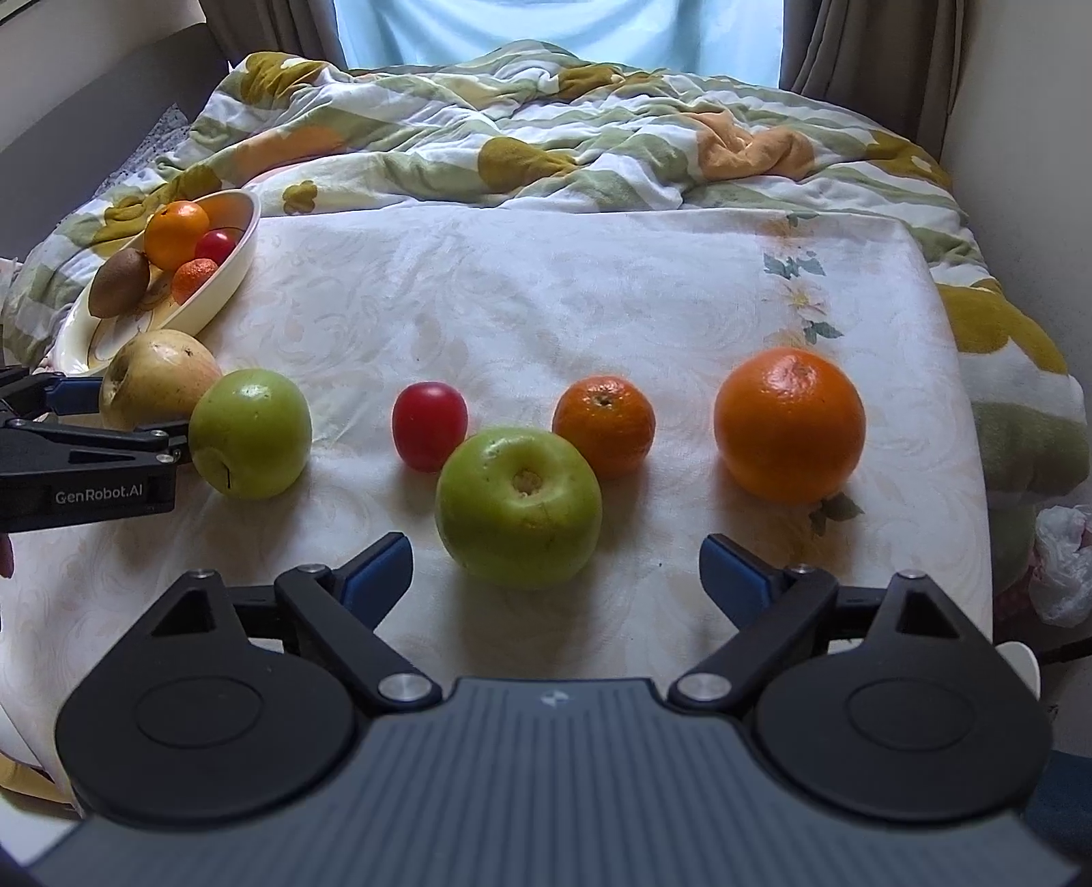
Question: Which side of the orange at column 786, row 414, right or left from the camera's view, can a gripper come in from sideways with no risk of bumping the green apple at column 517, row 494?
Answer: Right

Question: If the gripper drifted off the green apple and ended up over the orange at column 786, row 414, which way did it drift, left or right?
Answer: Right

